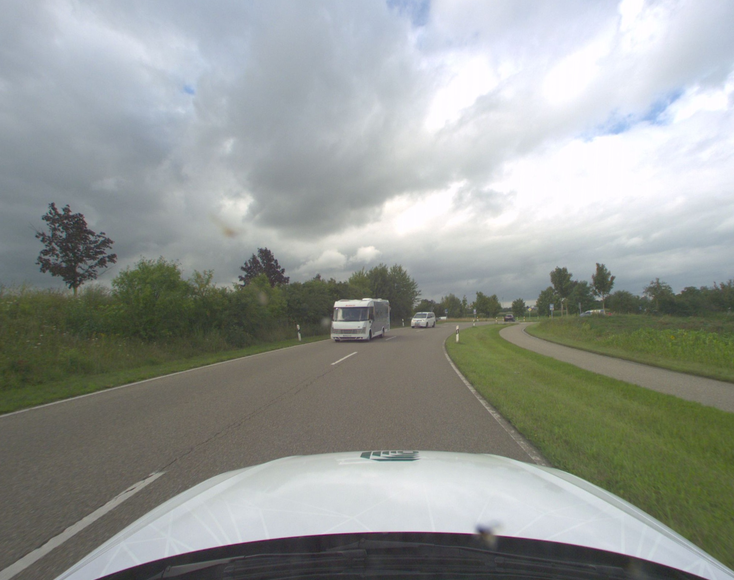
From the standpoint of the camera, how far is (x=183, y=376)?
9151 millimetres

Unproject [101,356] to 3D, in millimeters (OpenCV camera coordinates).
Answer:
(-7743, 1965, 10736)

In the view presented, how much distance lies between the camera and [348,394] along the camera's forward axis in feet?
22.8

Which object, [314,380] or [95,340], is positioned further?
[95,340]

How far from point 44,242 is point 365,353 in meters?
16.6

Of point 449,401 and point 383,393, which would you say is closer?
point 449,401

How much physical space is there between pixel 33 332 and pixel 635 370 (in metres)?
17.3

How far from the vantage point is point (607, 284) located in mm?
46928

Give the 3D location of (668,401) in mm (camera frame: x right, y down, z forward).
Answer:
(5309, 1931, 5859)

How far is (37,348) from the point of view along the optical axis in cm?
995

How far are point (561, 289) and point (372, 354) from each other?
129 feet

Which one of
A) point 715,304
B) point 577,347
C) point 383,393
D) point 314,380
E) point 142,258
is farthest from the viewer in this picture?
point 715,304

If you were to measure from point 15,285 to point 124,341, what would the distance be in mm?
4341

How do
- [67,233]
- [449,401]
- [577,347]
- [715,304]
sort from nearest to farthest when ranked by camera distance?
[449,401], [577,347], [67,233], [715,304]

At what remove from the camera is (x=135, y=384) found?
8069mm

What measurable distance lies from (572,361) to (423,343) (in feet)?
28.1

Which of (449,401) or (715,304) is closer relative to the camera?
(449,401)

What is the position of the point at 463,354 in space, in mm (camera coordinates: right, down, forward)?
(3755, 2460, 13374)

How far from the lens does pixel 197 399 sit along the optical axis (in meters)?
6.58

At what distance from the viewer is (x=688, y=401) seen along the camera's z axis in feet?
18.9

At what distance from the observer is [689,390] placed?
274 inches

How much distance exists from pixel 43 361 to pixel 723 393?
15.2 meters

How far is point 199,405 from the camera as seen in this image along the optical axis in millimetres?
6075
